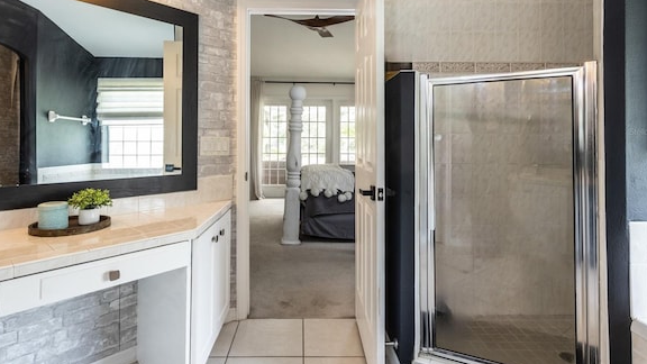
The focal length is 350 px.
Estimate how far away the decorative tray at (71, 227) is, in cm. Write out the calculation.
Edges: (27, 231), (111, 220)
Real size ≈ 35.8 cm
Size in the image = √((111 − 27)² + (231 − 220)²) = 85 px
Distance = focal length × real size / size in the image = 350 × 35.8 / 85 = 147.4 cm
